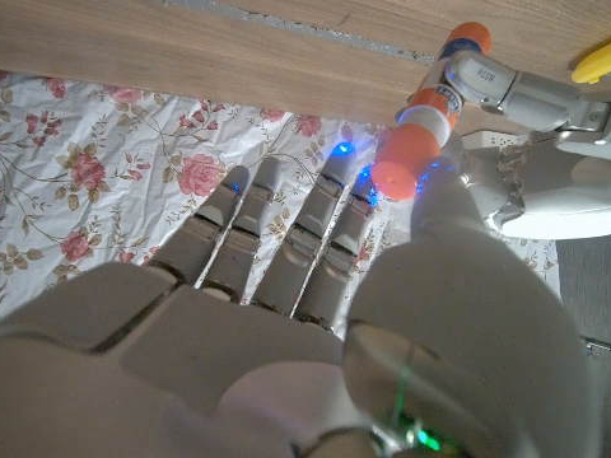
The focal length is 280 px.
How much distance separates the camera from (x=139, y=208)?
1.757ft

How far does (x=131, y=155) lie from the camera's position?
531 millimetres

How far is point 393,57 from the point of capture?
442 mm

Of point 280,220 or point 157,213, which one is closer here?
point 157,213

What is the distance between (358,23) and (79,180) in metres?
0.516

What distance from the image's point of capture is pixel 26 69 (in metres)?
0.451

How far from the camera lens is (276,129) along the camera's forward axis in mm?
633

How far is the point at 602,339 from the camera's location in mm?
1529

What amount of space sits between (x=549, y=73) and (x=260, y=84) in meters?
0.487

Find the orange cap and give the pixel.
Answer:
(396,177)

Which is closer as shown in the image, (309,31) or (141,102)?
(309,31)

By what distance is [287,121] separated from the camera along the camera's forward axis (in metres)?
0.643

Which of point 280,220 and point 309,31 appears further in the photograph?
point 280,220

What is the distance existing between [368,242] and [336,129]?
0.258 meters

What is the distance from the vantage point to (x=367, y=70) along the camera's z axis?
47.7cm

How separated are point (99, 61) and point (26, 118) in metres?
0.177

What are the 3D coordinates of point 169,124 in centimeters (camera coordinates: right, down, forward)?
(-26.6, -18.9, 55.6)

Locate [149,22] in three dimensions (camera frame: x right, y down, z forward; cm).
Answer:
(-19.4, -23.7, 35.6)
